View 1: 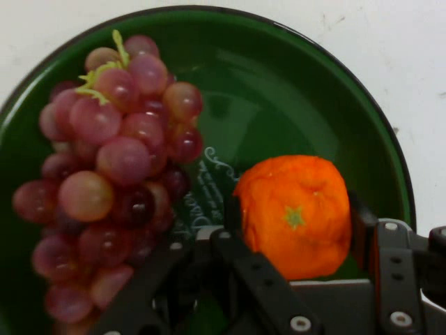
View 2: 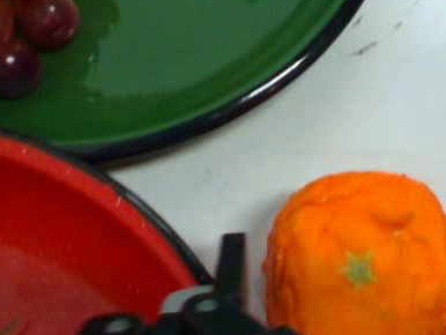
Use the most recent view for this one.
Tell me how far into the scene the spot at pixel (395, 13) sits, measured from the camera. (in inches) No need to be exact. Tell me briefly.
The depth is 11 in.

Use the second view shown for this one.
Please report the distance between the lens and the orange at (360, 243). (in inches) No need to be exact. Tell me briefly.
Its depth is about 8 in.

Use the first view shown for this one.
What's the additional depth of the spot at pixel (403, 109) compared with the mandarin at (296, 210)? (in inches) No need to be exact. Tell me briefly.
The gap is 3 in.

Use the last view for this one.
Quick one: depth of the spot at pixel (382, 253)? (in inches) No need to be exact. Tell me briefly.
The camera is 8 in from the spot at pixel (382, 253).

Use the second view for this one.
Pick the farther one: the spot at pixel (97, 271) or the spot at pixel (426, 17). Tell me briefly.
It would be the spot at pixel (426, 17).

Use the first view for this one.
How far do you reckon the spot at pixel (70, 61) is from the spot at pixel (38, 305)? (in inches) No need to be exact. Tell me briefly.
Best guess: 5 in.

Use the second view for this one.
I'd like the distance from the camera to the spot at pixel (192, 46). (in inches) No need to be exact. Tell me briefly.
10 in or so.

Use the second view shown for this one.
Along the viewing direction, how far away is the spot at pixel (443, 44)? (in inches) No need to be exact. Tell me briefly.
Looks like 11 in.

